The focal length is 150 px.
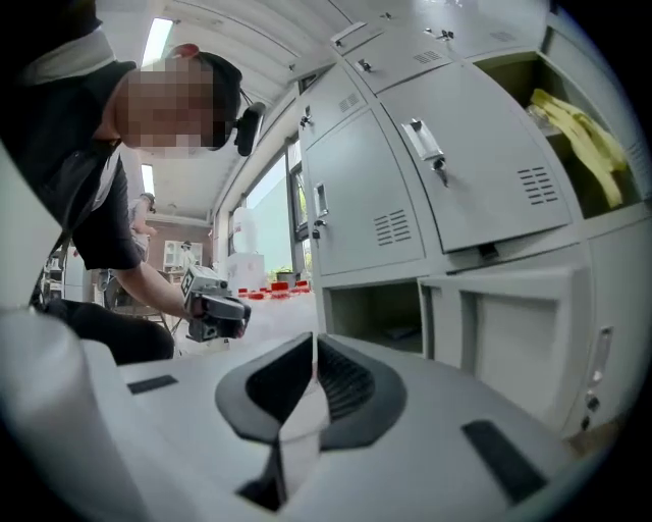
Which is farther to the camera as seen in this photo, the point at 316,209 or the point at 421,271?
the point at 316,209

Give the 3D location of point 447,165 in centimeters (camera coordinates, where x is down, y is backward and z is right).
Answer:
(-16.4, -20.2, 21.9)

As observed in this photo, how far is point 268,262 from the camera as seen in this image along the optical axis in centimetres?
226.6

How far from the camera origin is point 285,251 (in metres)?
1.956

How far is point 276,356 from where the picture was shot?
7.6cm

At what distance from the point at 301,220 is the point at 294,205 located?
217 millimetres

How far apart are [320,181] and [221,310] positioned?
0.419m

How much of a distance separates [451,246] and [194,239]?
17.113ft

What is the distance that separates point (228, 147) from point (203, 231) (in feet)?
9.072

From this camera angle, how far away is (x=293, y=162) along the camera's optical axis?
1910mm

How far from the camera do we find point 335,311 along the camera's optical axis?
424 mm

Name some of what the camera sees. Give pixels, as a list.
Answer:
- open door panel [520,343]

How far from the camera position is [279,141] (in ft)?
6.686

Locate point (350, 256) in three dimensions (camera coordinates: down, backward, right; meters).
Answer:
(-0.007, -0.362, 0.067)

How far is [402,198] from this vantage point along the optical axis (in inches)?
10.99

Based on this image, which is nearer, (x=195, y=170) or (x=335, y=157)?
(x=335, y=157)

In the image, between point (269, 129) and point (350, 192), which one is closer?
point (350, 192)

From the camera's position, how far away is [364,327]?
501mm
